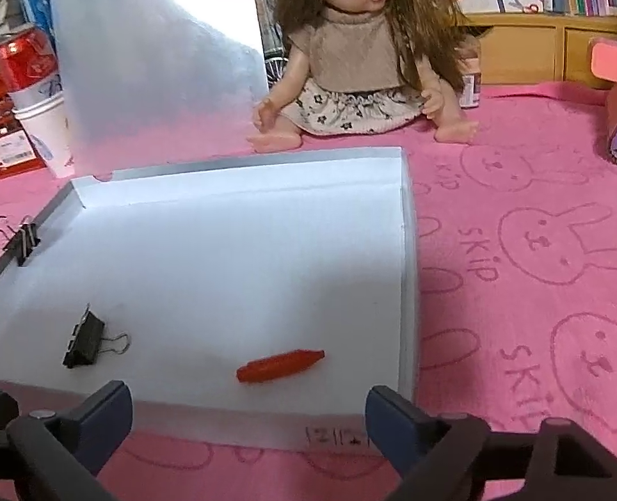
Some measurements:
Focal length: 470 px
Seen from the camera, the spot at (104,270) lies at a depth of thirty-three centimetres.
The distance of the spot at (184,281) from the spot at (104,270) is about seven centimetres.
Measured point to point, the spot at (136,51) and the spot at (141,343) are thirty-three centimetres apart.
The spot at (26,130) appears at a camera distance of forty-six centimetres.
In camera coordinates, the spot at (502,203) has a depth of thirty-three centimetres.
